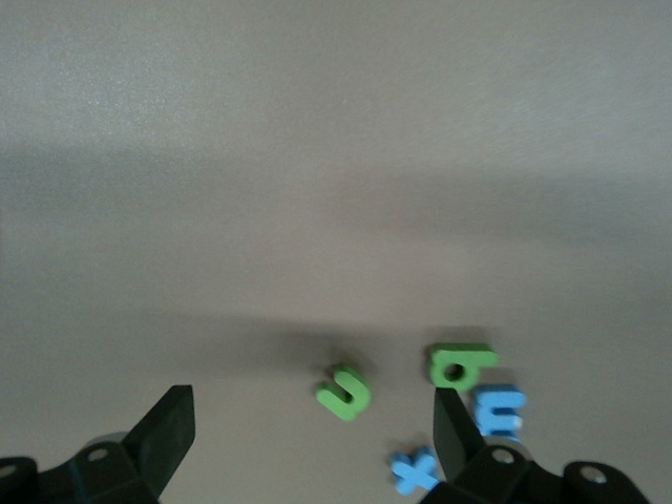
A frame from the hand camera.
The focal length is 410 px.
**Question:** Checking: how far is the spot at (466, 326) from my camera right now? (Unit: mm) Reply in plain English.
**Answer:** I'd estimate 210 millimetres.

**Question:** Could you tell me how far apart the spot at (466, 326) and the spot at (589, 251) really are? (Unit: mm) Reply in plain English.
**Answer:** I'd say 70 millimetres.

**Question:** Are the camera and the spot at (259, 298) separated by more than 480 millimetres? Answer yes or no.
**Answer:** no

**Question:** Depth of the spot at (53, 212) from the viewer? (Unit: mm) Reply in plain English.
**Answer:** Its depth is about 196 millimetres.

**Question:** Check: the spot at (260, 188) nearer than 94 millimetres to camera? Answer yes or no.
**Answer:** no

